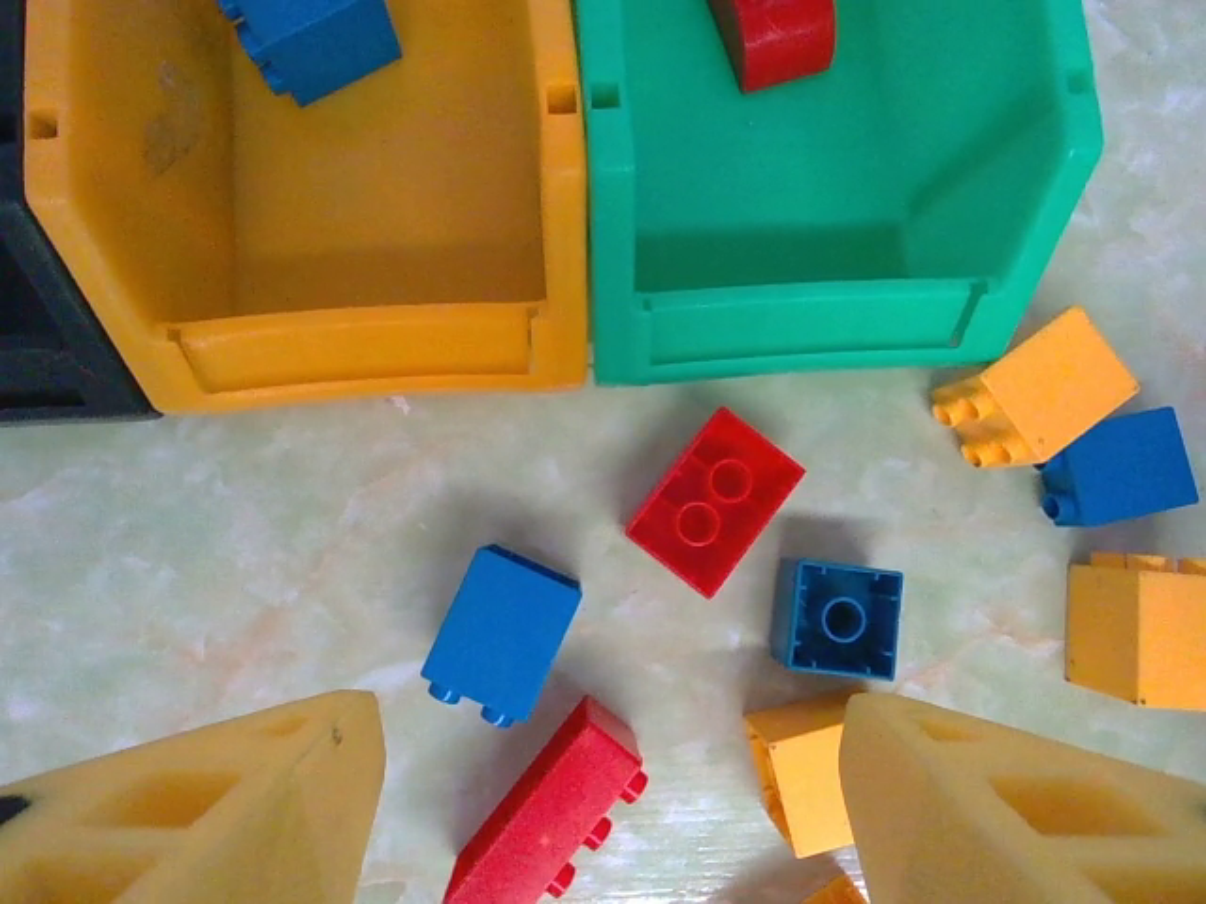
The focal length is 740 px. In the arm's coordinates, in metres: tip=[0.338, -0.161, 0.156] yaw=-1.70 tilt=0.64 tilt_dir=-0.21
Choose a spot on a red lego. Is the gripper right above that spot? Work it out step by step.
Red lego: at (556, 816)
Where the gripper would land: (586, 603)
Offset right in the picture: about -0.008 m
Offset up in the picture: about -0.054 m
Picture right, in the arm's axes = (cos(yaw), sin(yaw)) = (cos(-1.70), sin(-1.70)) = (-0.129, -0.992)
Picture up, in the arm's axes = (-sin(yaw), cos(yaw)) = (0.992, -0.129)
Move = offset right * picture right + offset up * picture up = -0.008 * (-0.129, -0.992) + (-0.054) * (0.992, -0.129) = (-0.053, 0.015) m
Goal = tip + move = (0.338, -0.161) + (-0.053, 0.015) = (0.285, -0.146) m
Distance to move = sqrt((-0.053)^2 + 0.015^2) = 0.055 m
Lined up (within 0.02 m)? 0.055 >= 0.02, so no
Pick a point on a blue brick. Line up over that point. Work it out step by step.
Blue brick: at (311, 38)
Where the gripper would land: (586, 603)
Offset right in the picture: about -0.084 m
Offset up in the picture: about 0.166 m
Picture right, in the arm's axes = (cos(yaw), sin(yaw)) = (cos(-1.70), sin(-1.70)) = (-0.129, -0.992)
Picture up, in the arm's axes = (-sin(yaw), cos(yaw)) = (0.992, -0.129)
Move = offset right * picture right + offset up * picture up = -0.084 * (-0.129, -0.992) + 0.166 * (0.992, -0.129) = (0.176, 0.062) m
Goal = tip + move = (0.338, -0.161) + (0.176, 0.062) = (0.514, -0.099) m
Distance to move = sqrt(0.176^2 + 0.062^2) = 0.187 m
Lined up before the move (within 0.02 m)? 0.187 >= 0.02, so no
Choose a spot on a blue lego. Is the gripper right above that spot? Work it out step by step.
Blue lego: at (500, 633)
Where the gripper would land: (586, 603)
Offset right in the picture: about -0.023 m
Offset up in the picture: about -0.006 m
Picture right, in the arm's axes = (cos(yaw), sin(yaw)) = (cos(-1.70), sin(-1.70)) = (-0.129, -0.992)
Picture up, in the arm's axes = (-sin(yaw), cos(yaw)) = (0.992, -0.129)
Move = offset right * picture right + offset up * picture up = -0.023 * (-0.129, -0.992) + (-0.006) * (0.992, -0.129) = (-0.003, 0.024) m
Goal = tip + move = (0.338, -0.161) + (-0.003, 0.024) = (0.335, -0.137) m
Distance to move = sqrt((-0.003)^2 + 0.024^2) = 0.024 m
Lined up (within 0.02 m)? 0.024 >= 0.02, so no
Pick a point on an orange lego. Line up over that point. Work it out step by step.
Orange lego: at (811, 769)
Where the gripper would land: (586, 603)
Offset right in the picture: about 0.062 m
Offset up in the picture: about -0.042 m
Picture right, in the arm's axes = (cos(yaw), sin(yaw)) = (cos(-1.70), sin(-1.70)) = (-0.129, -0.992)
Picture up, in the arm's axes = (-sin(yaw), cos(yaw)) = (0.992, -0.129)
Move = offset right * picture right + offset up * picture up = 0.062 * (-0.129, -0.992) + (-0.042) * (0.992, -0.129) = (-0.050, -0.056) m
Goal = tip + move = (0.338, -0.161) + (-0.050, -0.056) = (0.288, -0.217) m
Distance to move = sqrt((-0.050)^2 + (-0.056)^2) = 0.075 m
Lined up before the move (within 0.02 m)? 0.075 >= 0.02, so no
